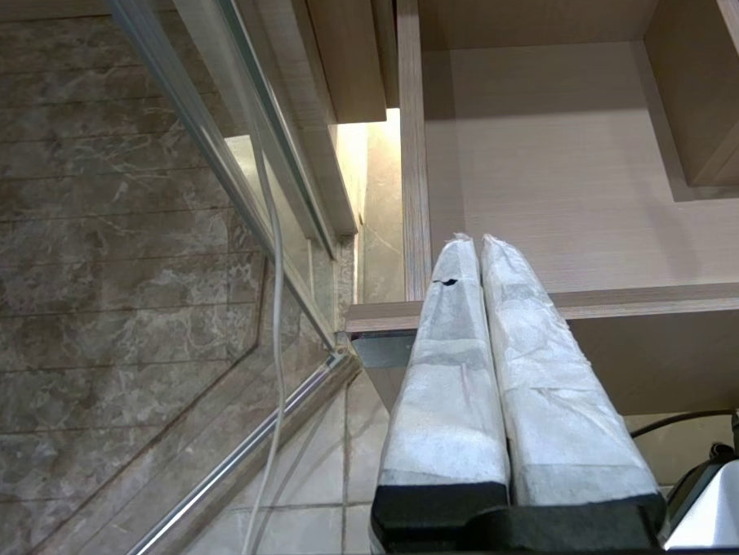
| depth of pixel [592, 103] (inches) | 18.6 |
| depth to pixel [15, 231] (inches) | 28.5 |
| pixel [54, 476] depth value (inches) | 22.7 |
| distance pixel [54, 476] to pixel [15, 231] (inches) | 12.8 |
| front-most of pixel [381, 225], pixel [131, 360] | pixel [131, 360] |
| distance pixel [44, 265] to pixel [131, 360] (inches) | 7.2 |
| pixel [187, 214] depth from viewpoint (inches) | 28.4 |
